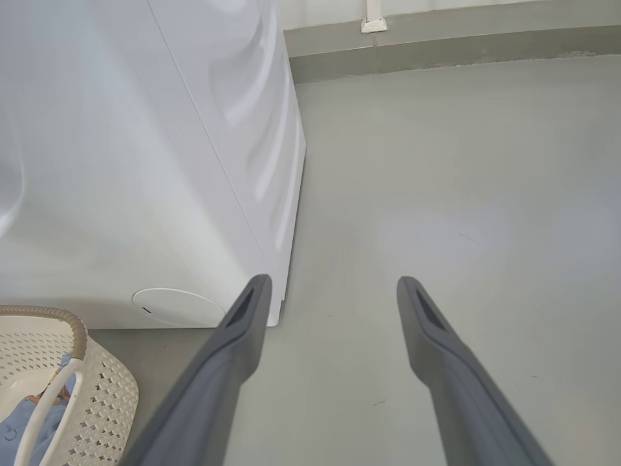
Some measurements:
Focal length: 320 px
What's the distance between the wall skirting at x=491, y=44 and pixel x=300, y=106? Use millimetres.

Estimated: 493mm.

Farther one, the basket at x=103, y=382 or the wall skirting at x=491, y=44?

It would be the wall skirting.

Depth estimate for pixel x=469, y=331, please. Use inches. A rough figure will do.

Close to 14in.

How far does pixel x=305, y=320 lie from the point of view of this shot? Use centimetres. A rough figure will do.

Looks like 42cm.

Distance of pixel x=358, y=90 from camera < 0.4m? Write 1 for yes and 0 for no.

0

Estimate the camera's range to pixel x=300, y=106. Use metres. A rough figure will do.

Roughly 0.80m.

